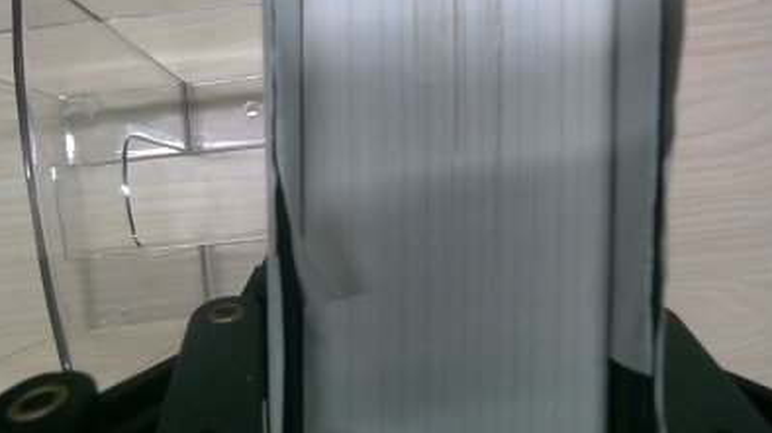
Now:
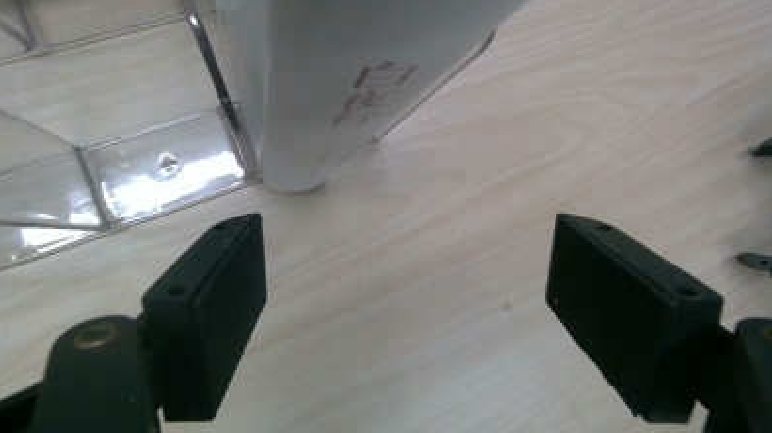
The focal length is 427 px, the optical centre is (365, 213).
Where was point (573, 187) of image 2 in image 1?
hidden
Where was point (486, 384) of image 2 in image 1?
out of view
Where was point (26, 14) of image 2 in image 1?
[190, 118]
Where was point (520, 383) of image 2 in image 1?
out of view
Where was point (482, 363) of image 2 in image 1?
out of view
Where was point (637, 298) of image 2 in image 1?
on the gripper
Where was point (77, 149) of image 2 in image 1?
[203, 241]
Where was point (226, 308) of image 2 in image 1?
on the gripper
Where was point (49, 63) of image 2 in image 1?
[198, 163]
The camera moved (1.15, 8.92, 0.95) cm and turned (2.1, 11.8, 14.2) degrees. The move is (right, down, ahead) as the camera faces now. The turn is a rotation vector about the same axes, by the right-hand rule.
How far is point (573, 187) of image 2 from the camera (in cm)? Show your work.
Match in image 1: hidden, so can't triangulate
Depth by eye ~ 28.5 cm
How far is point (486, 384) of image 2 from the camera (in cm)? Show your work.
Match in image 1: out of view, so can't triangulate
Depth by eye ~ 26.6 cm
